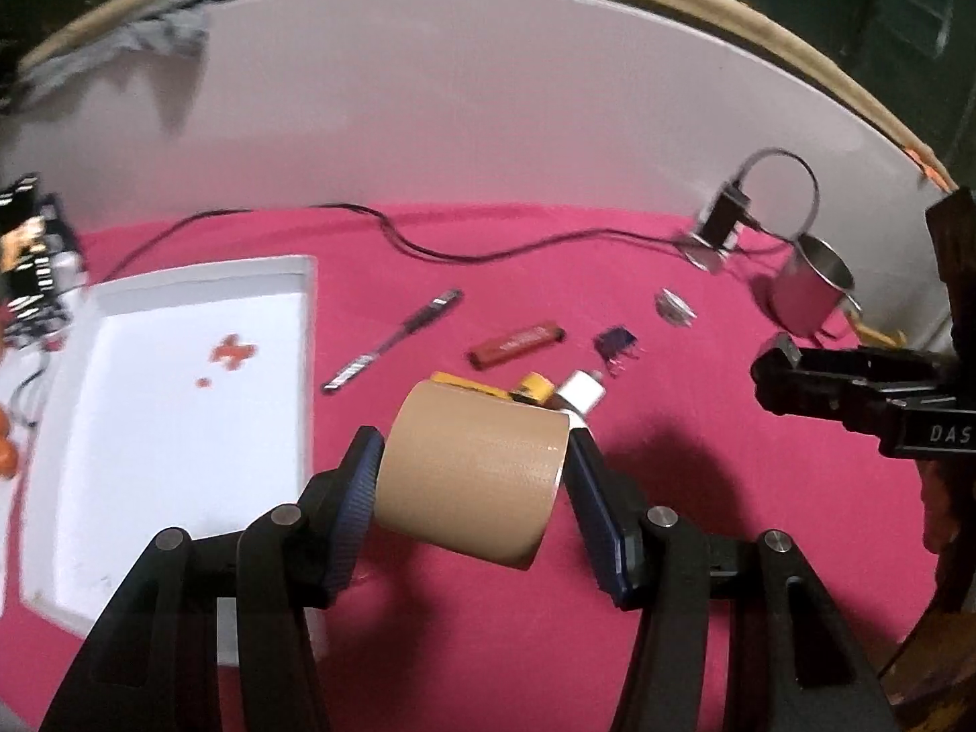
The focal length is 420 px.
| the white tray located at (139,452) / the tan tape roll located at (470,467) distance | 29.7cm |
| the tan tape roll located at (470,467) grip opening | 4.8cm |
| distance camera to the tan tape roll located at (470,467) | 10.7cm |
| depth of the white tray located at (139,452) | 23.9cm |
